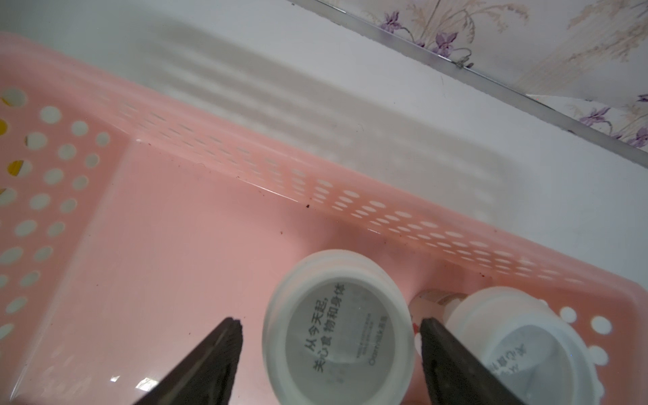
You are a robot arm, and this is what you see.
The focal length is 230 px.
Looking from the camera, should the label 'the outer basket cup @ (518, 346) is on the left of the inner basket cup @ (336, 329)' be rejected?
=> yes
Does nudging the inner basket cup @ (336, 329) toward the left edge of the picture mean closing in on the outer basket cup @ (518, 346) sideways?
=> no
